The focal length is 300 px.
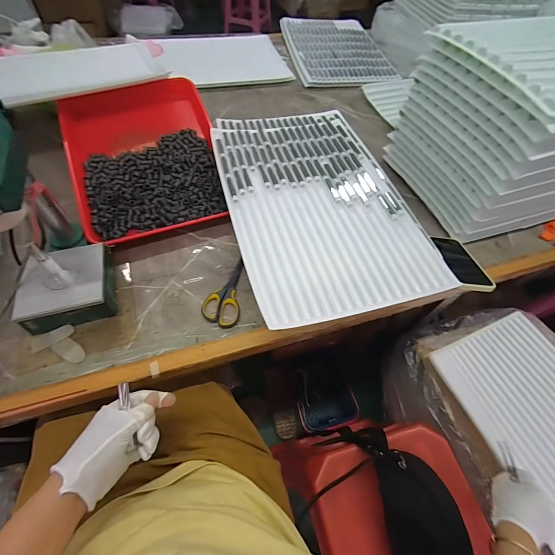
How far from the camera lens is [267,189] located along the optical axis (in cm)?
57.3

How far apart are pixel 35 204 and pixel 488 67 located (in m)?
0.747

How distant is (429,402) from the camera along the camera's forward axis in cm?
66.0

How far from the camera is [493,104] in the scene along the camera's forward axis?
48.2cm

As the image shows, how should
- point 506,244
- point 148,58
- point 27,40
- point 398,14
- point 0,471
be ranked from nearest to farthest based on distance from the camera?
point 0,471 → point 506,244 → point 148,58 → point 27,40 → point 398,14

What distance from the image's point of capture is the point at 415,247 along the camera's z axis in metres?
0.523

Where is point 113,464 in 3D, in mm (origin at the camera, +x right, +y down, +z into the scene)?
(-182, 206, 326)

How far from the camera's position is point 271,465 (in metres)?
0.471

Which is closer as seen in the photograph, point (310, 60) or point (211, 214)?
point (211, 214)

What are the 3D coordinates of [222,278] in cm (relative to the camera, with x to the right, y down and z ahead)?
(-10.2, 0.3, 54.5)

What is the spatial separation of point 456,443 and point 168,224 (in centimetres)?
74.1

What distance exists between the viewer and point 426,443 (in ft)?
1.904

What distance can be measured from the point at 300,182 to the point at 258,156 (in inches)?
4.55

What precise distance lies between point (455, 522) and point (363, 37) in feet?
4.916

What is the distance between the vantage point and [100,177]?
605 millimetres

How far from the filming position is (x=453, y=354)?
69.8cm

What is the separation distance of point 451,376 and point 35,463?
0.774 m

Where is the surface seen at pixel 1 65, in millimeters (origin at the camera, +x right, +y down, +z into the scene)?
(-518, -398, 552)

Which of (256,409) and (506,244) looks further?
(256,409)

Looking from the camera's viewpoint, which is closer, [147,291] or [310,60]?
[147,291]

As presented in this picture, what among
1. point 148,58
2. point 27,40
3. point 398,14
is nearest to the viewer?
point 148,58

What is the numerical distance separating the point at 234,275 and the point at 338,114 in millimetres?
519

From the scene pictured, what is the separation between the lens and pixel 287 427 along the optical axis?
3.311 feet
